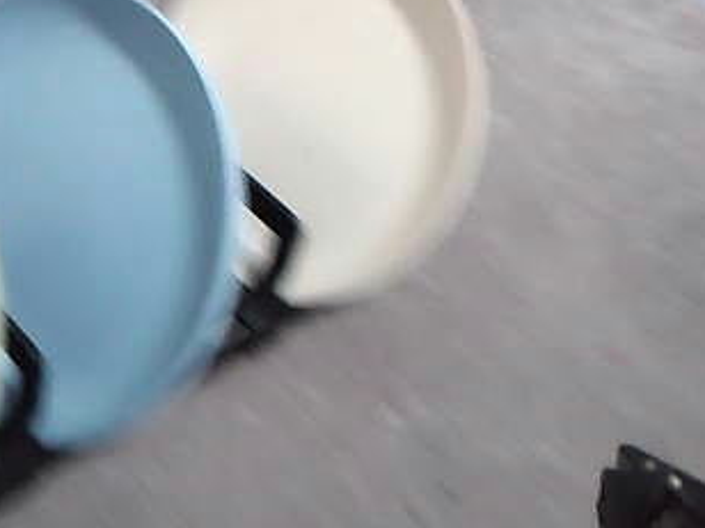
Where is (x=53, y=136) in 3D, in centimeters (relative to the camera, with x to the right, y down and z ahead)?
(-13.8, -5.9, 47.1)

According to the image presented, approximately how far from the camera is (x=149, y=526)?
18.15 inches

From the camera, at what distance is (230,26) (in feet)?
1.890

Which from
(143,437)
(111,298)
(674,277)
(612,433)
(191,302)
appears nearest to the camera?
(191,302)

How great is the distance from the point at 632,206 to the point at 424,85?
248 millimetres

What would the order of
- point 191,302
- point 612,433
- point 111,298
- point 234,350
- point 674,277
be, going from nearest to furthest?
1. point 191,302
2. point 111,298
3. point 234,350
4. point 612,433
5. point 674,277

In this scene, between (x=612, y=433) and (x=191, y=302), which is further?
(x=612, y=433)

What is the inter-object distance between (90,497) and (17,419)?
0.170 feet

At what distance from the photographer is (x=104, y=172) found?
46.0cm

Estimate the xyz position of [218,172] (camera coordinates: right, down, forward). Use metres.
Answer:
(-0.054, -0.037, 0.413)

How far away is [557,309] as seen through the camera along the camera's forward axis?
639mm

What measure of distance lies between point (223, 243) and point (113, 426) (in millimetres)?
96

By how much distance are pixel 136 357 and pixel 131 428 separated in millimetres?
70

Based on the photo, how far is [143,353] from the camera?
43.8 cm

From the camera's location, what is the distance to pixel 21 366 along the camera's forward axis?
42.9 centimetres

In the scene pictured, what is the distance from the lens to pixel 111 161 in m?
0.458

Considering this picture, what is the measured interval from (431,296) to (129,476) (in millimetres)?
222

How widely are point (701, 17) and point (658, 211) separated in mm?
309

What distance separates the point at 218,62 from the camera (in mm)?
578

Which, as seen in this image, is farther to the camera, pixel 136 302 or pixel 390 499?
pixel 390 499

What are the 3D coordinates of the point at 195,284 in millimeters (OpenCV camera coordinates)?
(-64, 8, 420)

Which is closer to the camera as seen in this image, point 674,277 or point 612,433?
point 612,433

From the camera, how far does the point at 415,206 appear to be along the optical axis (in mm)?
535
